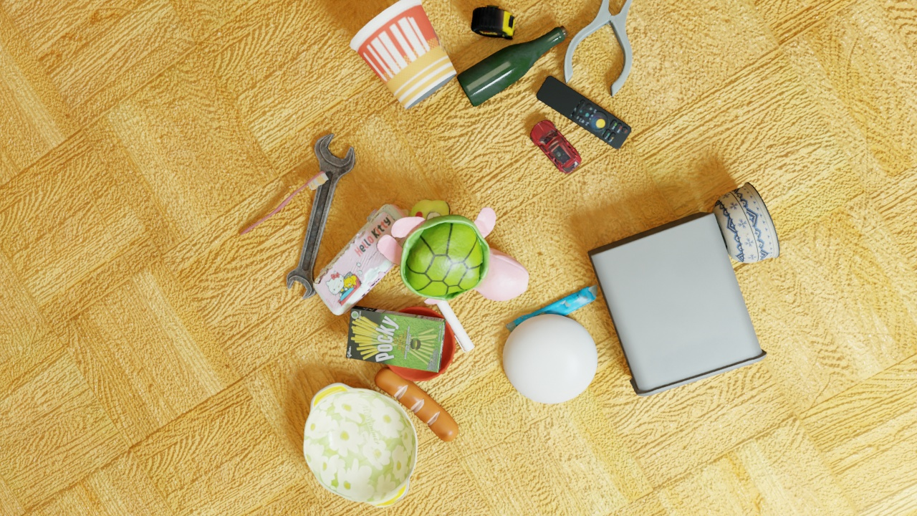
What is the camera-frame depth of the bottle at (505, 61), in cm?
98.4
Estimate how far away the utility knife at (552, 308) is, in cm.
103.8
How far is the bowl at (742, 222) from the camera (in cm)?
94.2
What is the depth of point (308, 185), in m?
1.059
